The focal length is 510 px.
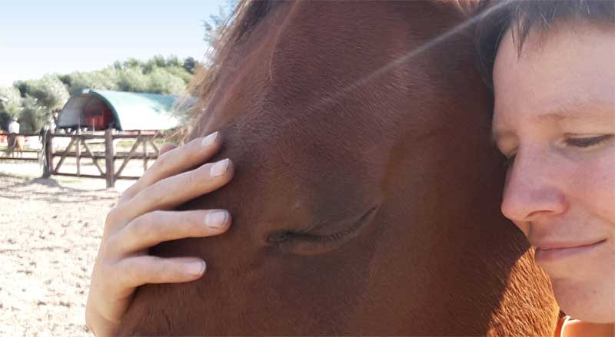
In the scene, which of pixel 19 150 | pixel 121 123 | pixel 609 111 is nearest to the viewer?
pixel 609 111

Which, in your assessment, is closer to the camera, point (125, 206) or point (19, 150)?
point (125, 206)

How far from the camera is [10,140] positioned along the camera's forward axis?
17.9m

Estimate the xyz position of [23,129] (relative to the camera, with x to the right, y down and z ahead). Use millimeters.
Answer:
(-19011, -2624, 34438)

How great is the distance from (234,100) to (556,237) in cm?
71

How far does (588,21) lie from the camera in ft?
3.00

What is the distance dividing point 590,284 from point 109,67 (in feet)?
162

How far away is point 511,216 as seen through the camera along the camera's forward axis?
1034 mm

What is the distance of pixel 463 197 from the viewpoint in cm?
112

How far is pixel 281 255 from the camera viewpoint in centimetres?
102

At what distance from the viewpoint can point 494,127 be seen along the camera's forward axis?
3.69 ft

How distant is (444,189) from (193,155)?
0.54 m

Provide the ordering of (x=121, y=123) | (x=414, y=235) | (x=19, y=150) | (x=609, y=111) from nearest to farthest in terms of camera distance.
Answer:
1. (x=609, y=111)
2. (x=414, y=235)
3. (x=19, y=150)
4. (x=121, y=123)

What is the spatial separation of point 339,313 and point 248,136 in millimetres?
403

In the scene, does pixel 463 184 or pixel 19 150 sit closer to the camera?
pixel 463 184

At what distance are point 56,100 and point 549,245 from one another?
4142cm

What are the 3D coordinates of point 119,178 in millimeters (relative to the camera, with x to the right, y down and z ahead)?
(-4204, 224, 11508)

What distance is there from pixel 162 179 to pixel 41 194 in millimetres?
10761

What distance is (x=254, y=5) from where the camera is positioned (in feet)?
4.52

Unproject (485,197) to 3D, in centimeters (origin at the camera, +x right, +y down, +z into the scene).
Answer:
(40, 7, 116)

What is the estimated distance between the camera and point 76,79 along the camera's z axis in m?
42.7

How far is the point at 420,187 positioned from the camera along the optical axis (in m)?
1.08

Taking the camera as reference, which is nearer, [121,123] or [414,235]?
[414,235]
